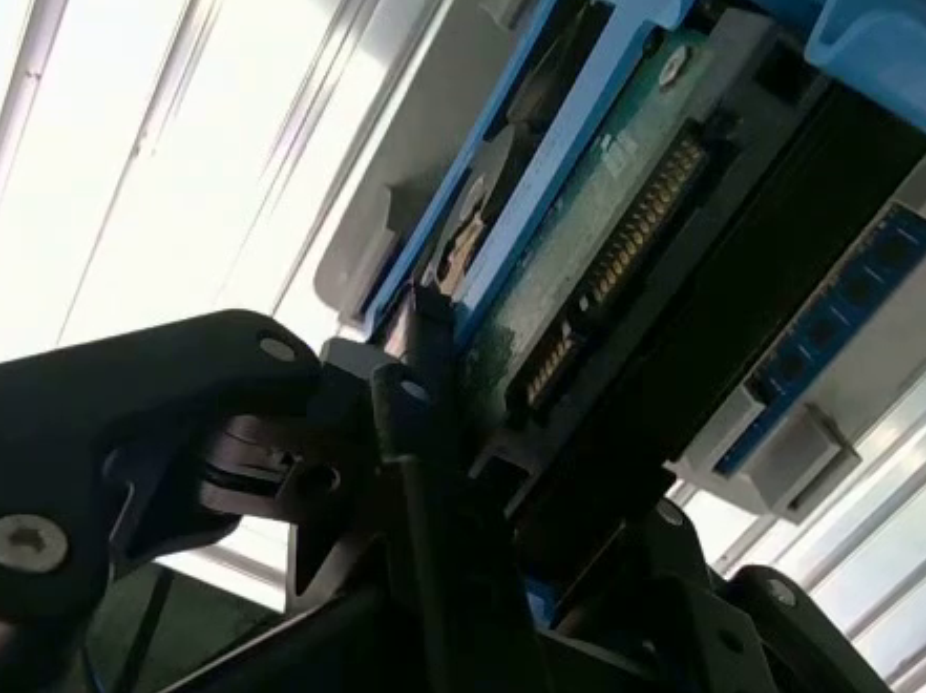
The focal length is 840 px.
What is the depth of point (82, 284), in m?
0.294
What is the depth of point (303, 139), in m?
0.268
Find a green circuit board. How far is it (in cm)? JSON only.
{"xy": [643, 122], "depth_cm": 11.3}
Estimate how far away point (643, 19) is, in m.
0.120
